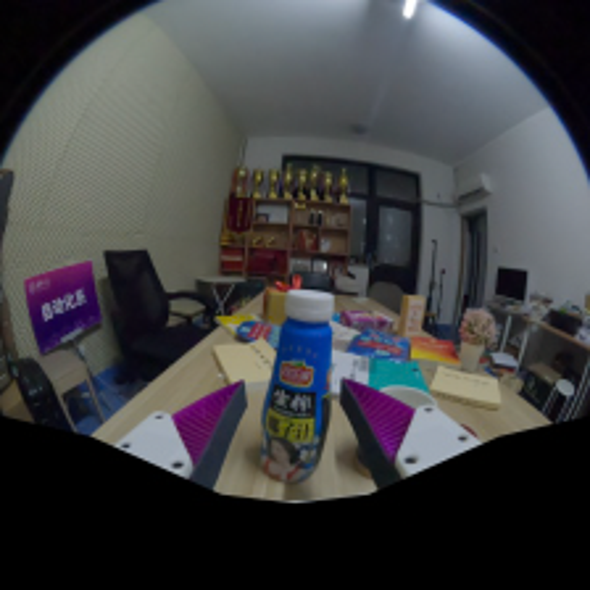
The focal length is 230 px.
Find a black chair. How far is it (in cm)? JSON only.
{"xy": [146, 298], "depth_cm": 126.4}
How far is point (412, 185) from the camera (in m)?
3.19
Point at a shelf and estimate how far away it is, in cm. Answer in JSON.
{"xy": [293, 227], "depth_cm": 311.9}
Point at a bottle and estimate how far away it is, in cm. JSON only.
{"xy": [298, 391], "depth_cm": 17.7}
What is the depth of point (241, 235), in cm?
311.0
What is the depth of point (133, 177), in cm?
121.6
